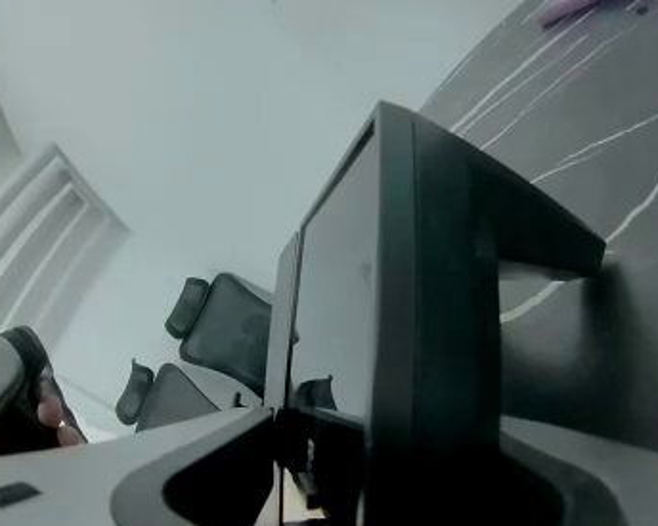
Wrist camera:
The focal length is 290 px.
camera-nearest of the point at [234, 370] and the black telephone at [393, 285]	the black telephone at [393, 285]
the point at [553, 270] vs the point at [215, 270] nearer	the point at [553, 270]
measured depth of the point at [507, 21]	32.1 centimetres
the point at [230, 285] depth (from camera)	147.0 centimetres
